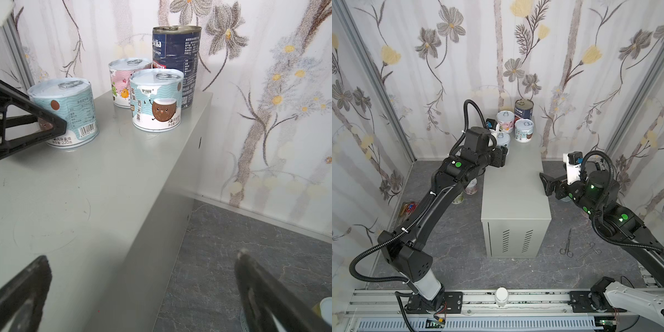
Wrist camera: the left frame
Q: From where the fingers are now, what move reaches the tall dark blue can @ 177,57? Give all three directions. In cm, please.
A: 5.3 cm to the right, 8.8 cm up, 23.9 cm forward
